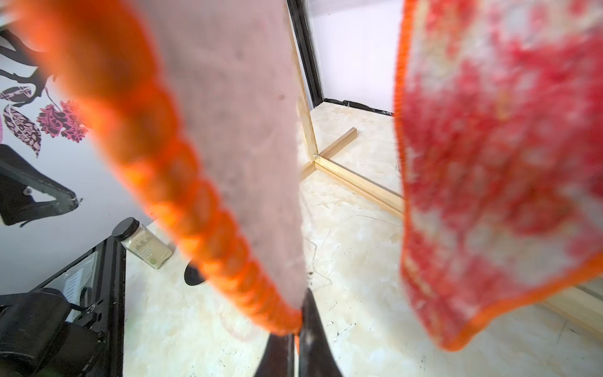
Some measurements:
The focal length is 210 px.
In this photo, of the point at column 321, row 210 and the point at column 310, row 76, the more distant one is the point at column 310, row 76.
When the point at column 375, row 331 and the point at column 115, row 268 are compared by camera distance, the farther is the point at column 115, row 268.
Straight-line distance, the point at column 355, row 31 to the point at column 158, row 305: 72 centimeters.
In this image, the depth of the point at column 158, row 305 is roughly 38 centimeters.
